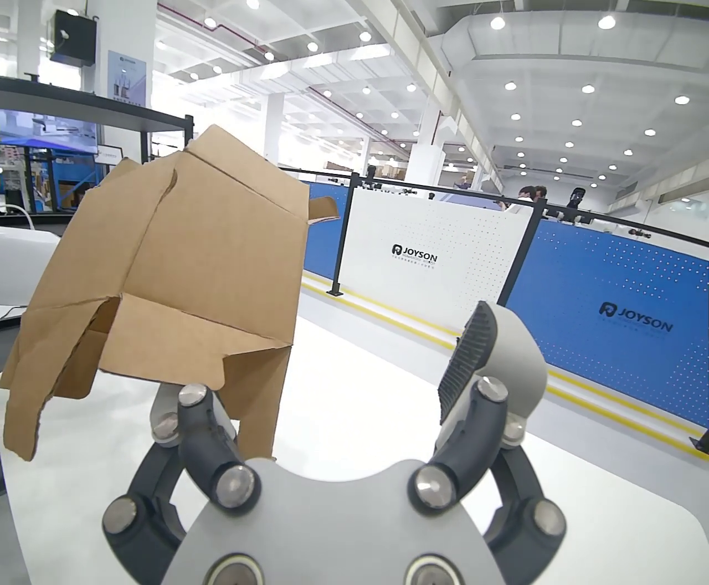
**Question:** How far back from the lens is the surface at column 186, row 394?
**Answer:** 0.08 metres

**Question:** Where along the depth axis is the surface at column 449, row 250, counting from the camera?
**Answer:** 1.82 metres

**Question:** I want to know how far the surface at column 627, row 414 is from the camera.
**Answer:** 1.53 metres

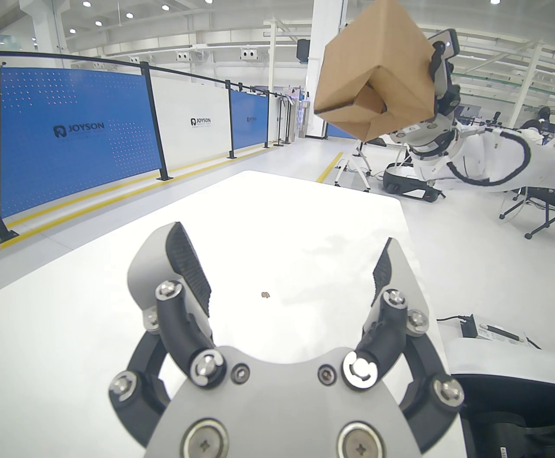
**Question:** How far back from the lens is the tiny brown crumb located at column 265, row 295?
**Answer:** 0.30 metres

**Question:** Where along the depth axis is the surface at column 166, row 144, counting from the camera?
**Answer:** 2.41 metres

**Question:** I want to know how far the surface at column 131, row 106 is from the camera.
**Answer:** 1.90 metres

